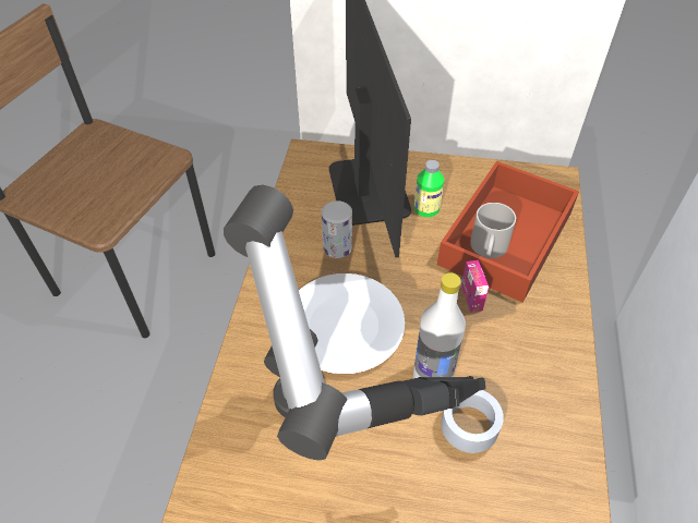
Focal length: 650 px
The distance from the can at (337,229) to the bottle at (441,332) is thirty-eight centimetres.
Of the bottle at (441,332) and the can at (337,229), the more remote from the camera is the can.
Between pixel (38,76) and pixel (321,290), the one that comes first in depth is pixel (321,290).
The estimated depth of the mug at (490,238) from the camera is one hundred thirty-seven centimetres.
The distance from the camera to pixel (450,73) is one hundred sixty-four centimetres.
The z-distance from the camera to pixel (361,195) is one hundred fifty-five centimetres.
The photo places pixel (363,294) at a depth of one hundred thirty-seven centimetres.
